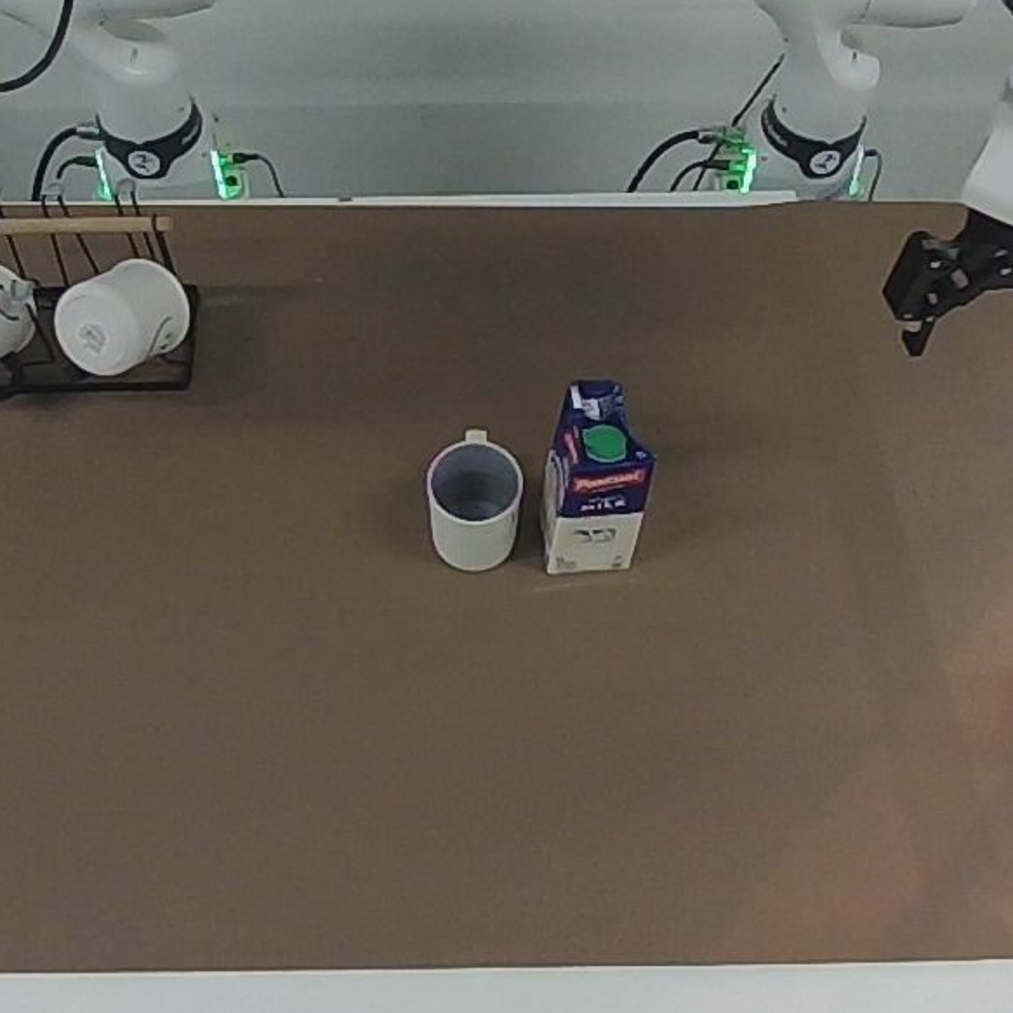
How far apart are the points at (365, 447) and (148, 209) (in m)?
0.508
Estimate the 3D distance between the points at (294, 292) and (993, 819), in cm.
82.8
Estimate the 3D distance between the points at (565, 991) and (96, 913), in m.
0.353
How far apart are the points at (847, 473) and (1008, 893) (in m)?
0.384
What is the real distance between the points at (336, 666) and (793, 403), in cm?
52.6
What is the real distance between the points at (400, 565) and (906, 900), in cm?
48.8
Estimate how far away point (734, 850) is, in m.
0.836
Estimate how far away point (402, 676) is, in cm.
91.2
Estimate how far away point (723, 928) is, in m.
0.800
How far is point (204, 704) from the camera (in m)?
0.895
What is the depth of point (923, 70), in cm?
186.3
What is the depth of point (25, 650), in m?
0.918
